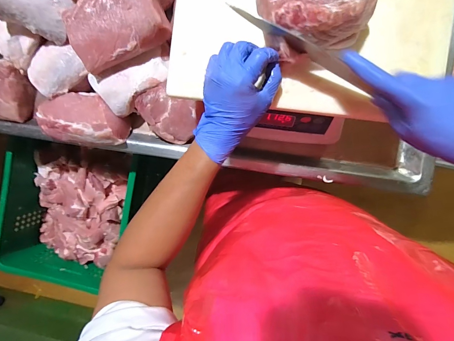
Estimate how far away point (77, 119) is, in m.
0.52
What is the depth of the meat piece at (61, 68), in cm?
54.6
